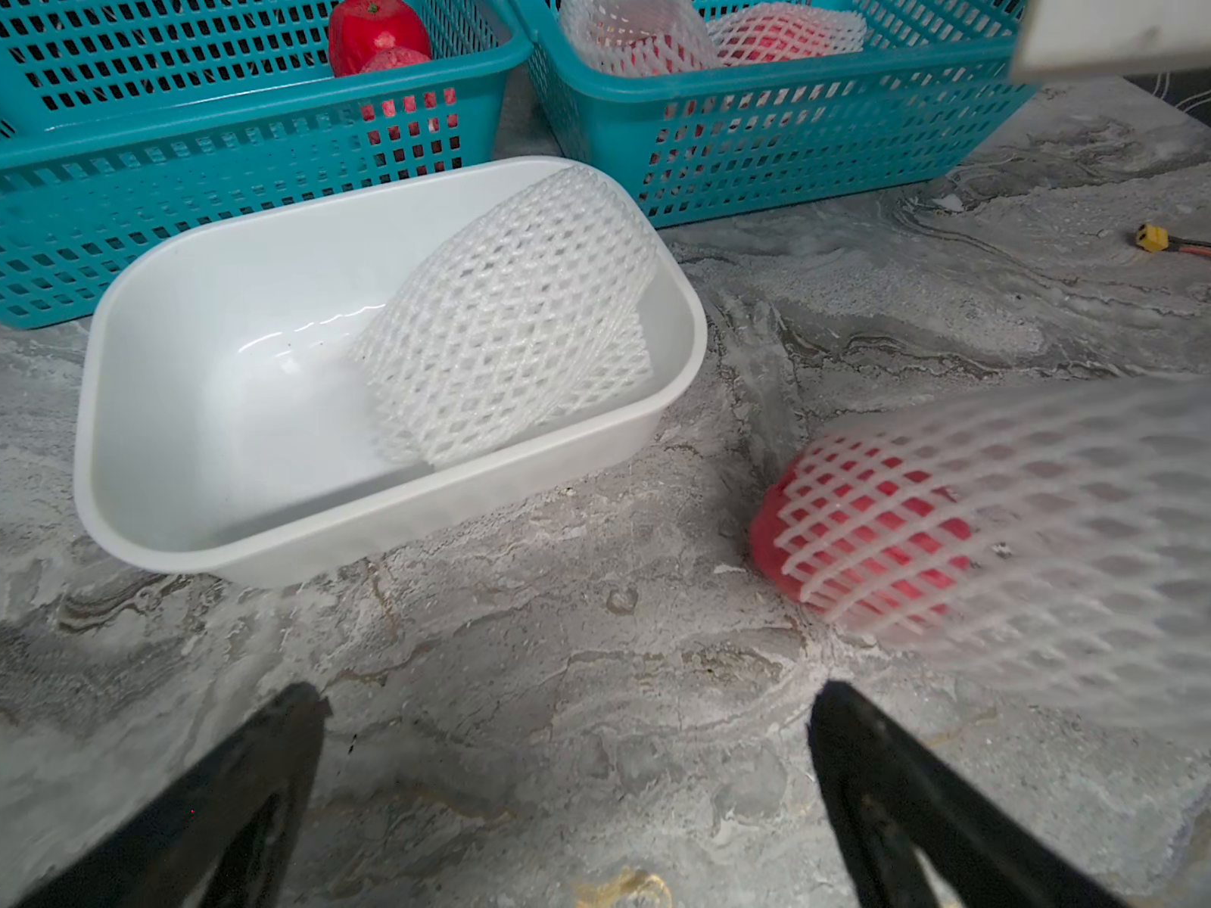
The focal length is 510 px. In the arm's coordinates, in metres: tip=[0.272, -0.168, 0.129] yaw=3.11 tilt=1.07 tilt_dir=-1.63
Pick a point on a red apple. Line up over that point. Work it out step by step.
Red apple: pixel (870, 534)
Where the gripper would land: (556, 759)
Error right in the image ~ 0.099 m
Error up in the image ~ 0.053 m
Image right, in the arm's axes = (cos(yaw), sin(yaw)) = (cos(3.11), sin(3.11)) = (-1.000, 0.032)
Image up, in the arm's axes = (-sin(yaw), cos(yaw)) = (-0.032, -1.000)
Move = error right * image right + error up * image up = 0.099 * (-1.000, 0.032) + 0.053 * (-0.032, -1.000) = (-0.101, -0.050) m
Goal = tip + move = (0.272, -0.168) + (-0.101, -0.050) = (0.171, -0.218) m
Length of the move = sqrt((-0.101)**2 + (-0.050)**2) = 0.113 m
Already lined up (within 0.02 m)? 0.113 >= 0.02, so no
